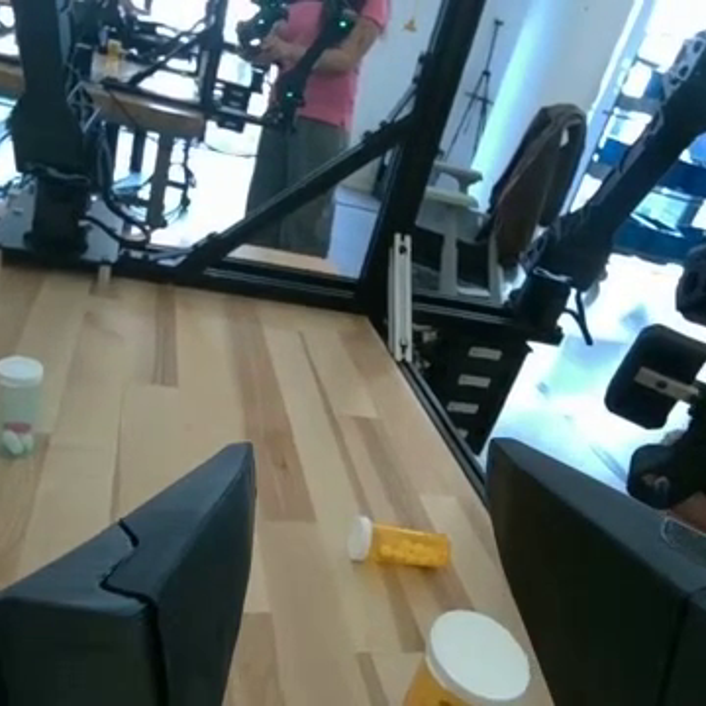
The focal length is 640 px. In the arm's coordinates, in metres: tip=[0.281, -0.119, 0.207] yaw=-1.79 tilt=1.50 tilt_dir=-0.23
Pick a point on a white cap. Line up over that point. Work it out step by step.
White cap: at (477, 659)
Where the gripper would land: below the picture
Offset right in the picture ≈ 0.105 m
Offset up in the picture ≈ 0.107 m
Picture right, in the arm's axes = (cos(yaw), sin(yaw)) = (cos(-1.79), sin(-1.79)) = (-0.217, -0.976)
Picture up, in the arm's axes = (-sin(yaw), cos(yaw)) = (0.976, -0.217)
Move = offset right × picture right + offset up × picture up = 0.105 × (-0.217, -0.976) + 0.107 × (0.976, -0.217) = (0.082, -0.126) m
Goal = tip + move = (0.281, -0.119) + (0.082, -0.126) = (0.363, -0.245) m
Distance to move = √(0.082² + (-0.126)²) = 0.150 m
Already lined up (within 0.02 m)? 0.150 ≥ 0.02, so no
